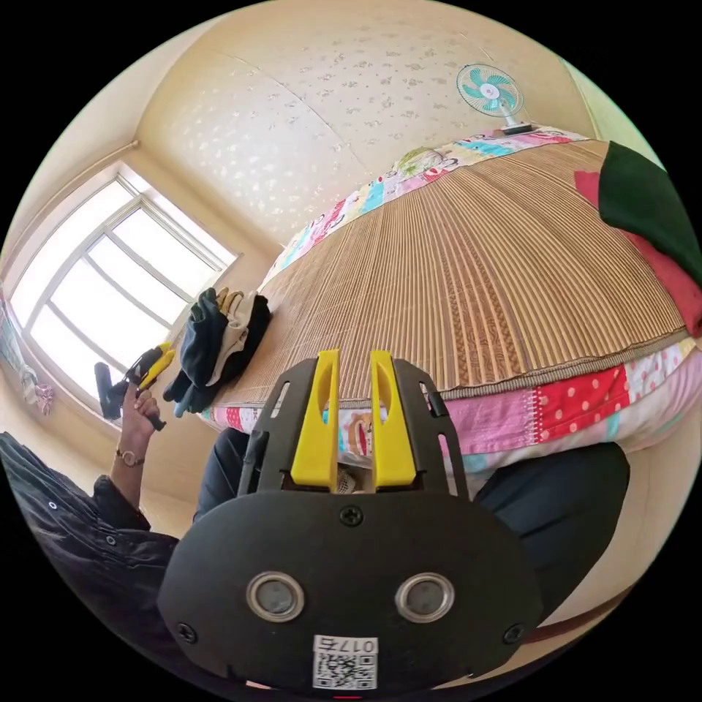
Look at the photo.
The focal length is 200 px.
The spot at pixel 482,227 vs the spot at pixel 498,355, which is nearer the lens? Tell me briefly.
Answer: Looks like the spot at pixel 498,355.
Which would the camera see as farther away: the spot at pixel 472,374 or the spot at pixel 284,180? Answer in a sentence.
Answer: The spot at pixel 284,180 is further away.
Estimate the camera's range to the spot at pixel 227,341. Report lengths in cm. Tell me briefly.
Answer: Around 65.6 cm.
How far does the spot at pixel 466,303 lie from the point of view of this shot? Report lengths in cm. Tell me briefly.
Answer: Looks like 27.5 cm.
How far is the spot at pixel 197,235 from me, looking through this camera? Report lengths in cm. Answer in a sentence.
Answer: The camera is 157.1 cm from the spot at pixel 197,235.
